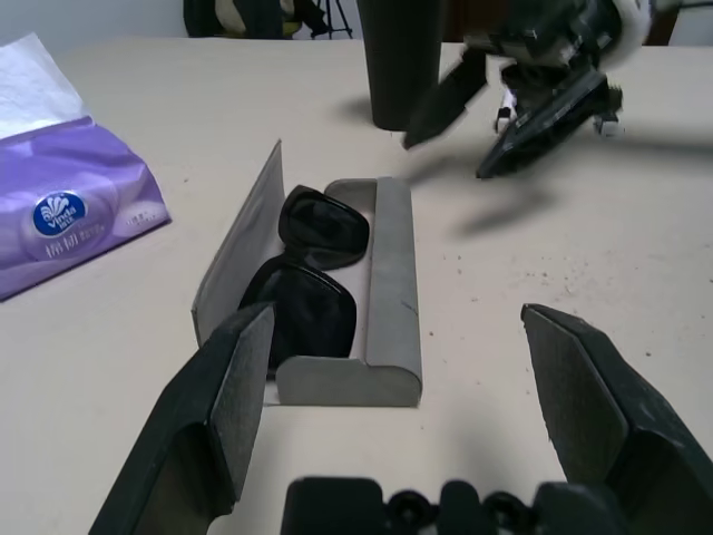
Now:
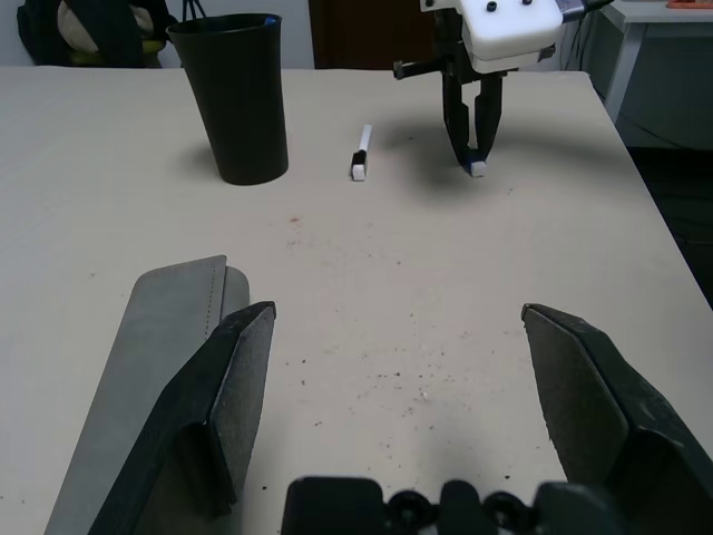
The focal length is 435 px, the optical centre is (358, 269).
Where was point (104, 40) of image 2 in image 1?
[251, 21]
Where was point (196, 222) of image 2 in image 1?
[353, 155]
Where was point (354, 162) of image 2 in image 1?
[500, 115]
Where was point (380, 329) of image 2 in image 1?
[522, 242]
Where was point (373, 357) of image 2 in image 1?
[517, 260]
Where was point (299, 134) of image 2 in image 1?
hidden
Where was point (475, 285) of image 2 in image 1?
[614, 219]
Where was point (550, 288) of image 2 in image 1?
[693, 227]
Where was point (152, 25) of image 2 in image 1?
[293, 8]
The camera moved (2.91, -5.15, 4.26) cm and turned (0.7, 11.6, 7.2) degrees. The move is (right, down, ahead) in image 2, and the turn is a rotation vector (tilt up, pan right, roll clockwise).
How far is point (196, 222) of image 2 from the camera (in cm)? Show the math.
Match in image 1: (353, 155)
Lens distortion: small
Corrected for the turn = (353, 155) rotated by (-0.7, -11.6, -7.2) degrees = (249, 165)
Shift in y = 165 - 222 = -57 px
Pixels from centre = 165 - 269 = -104 px
Depth = (focal length × move down - pixels from centre × move ahead) / shift = (435 × (-5.15) - (-104) × 4.26) / (-57) = (-2240.25 - (-443.04)) / (-57) = -1797.21 / (-57) = 31.5 cm
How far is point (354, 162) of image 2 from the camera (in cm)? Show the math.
Match in image 1: (500, 115)
Lens distortion: small
Corrected for the turn = (500, 115) rotated by (-0.7, -11.6, -7.2) degrees = (388, 116)
Shift in y = 116 - 162 = -46 px
Pixels from centre = 116 - 269 = -153 px
Depth = (focal length × move down - pixels from centre × move ahead) / shift = (435 × (-5.15) - (-153) × 4.26) / (-46) = (-2240.25 - (-651.78)) / (-46) = -1588.47 / (-46) = 34.5 cm
